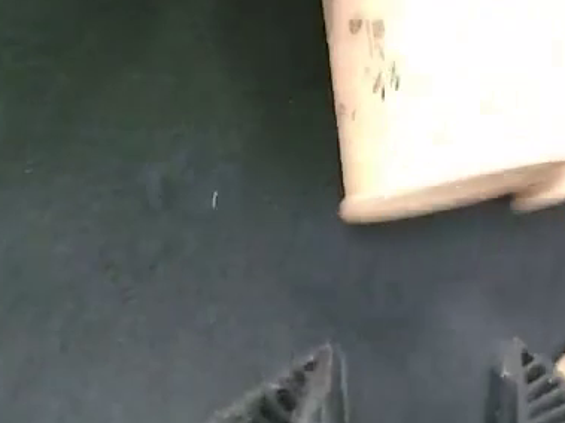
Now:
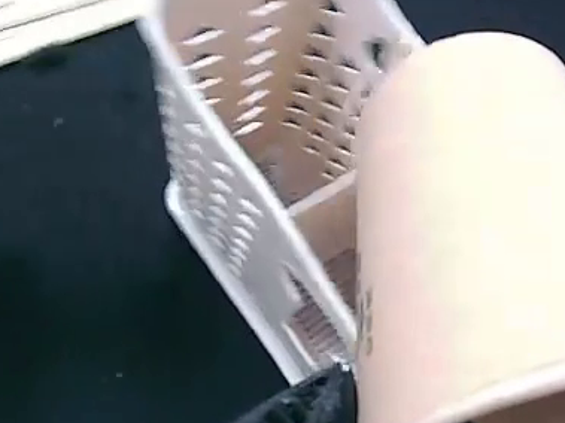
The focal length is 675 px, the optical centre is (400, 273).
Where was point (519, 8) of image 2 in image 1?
out of view
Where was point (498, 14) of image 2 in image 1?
out of view
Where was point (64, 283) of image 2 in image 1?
out of view
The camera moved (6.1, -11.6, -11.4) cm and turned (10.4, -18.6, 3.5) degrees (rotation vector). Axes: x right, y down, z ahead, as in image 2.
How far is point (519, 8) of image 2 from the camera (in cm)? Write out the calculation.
In image 1: out of view, so can't triangulate
Estimated depth ≈ 43.6 cm
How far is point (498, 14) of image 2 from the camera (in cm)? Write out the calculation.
In image 1: out of view, so can't triangulate
Estimated depth ≈ 43.0 cm
